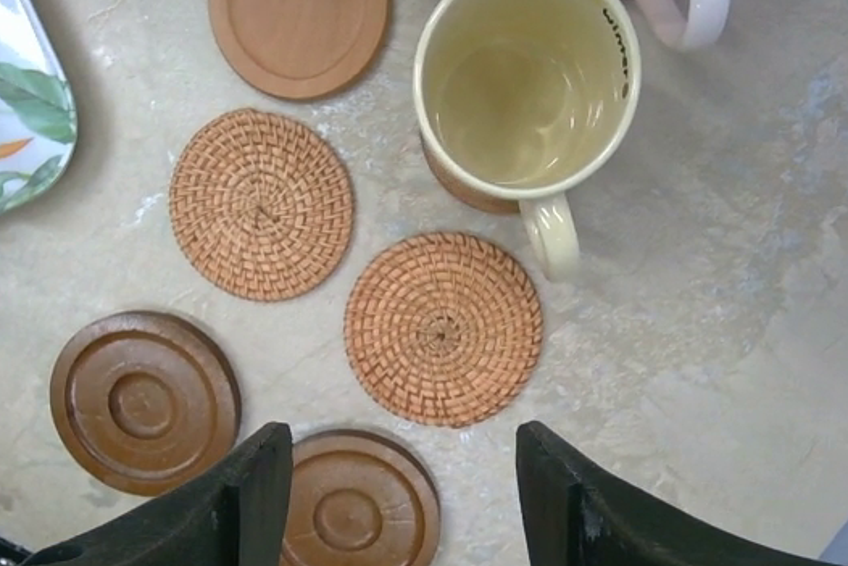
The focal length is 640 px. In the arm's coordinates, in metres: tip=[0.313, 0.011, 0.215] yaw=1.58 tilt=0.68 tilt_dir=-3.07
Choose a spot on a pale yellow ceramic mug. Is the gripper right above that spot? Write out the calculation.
Pale yellow ceramic mug: pixel (524, 83)
Spot straight below the gripper: (426, 318)
Error right in the image ≈ 0.048 m
Error up in the image ≈ 0.118 m
Image right, in the arm's axes = (cos(yaw), sin(yaw)) = (cos(1.58), sin(1.58)) = (-0.009, 1.000)
Image up, in the arm's axes = (-sin(yaw), cos(yaw)) = (-1.000, -0.009)
Move = error right × image right + error up × image up = 0.048 × (-0.009, 1.000) + 0.118 × (-1.000, -0.009) = (-0.118, 0.047) m
Goal = tip + move = (0.313, 0.011) + (-0.118, 0.047) = (0.195, 0.058) m
Distance to move = √((-0.118)² + 0.047²) = 0.127 m
Lined up (within 0.02 m)? 0.127 ≥ 0.02, so no
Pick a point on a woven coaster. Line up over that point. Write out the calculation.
Woven coaster: pixel (260, 192)
Spot straight below the gripper: (426, 318)
Error right in the image ≈ -0.087 m
Error up in the image ≈ 0.067 m
Image right, in the arm's axes = (cos(yaw), sin(yaw)) = (cos(1.58), sin(1.58)) = (-0.009, 1.000)
Image up, in the arm's axes = (-sin(yaw), cos(yaw)) = (-1.000, -0.009)
Move = error right × image right + error up × image up = -0.087 × (-0.009, 1.000) + 0.067 × (-1.000, -0.009) = (-0.066, -0.088) m
Goal = tip + move = (0.313, 0.011) + (-0.066, -0.088) = (0.247, -0.077) m
Distance to move = √((-0.066)² + (-0.088)²) = 0.110 m
Lined up before moving (within 0.02 m)? 0.110 ≥ 0.02, so no
